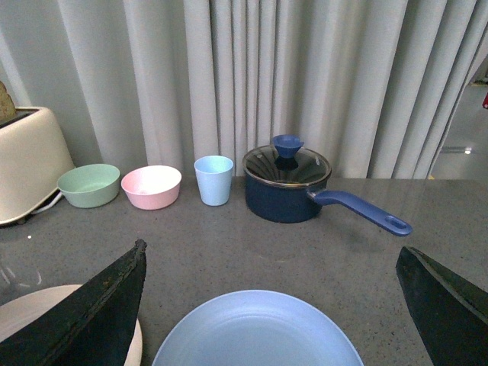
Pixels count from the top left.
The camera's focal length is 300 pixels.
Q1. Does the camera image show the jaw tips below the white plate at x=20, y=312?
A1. No.

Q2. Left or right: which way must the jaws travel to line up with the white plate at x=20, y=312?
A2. That's left.

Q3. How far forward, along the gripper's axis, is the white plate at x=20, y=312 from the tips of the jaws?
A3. 16.7cm or so.

